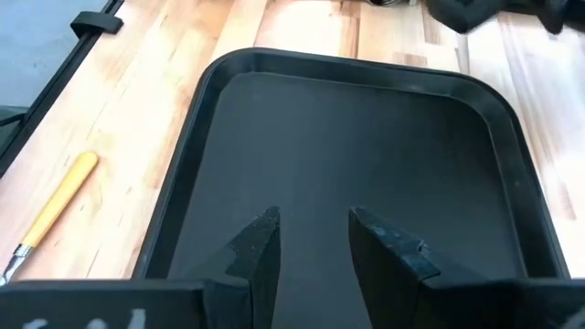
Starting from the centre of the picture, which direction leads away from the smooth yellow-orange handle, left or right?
right
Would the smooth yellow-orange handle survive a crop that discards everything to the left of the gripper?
no
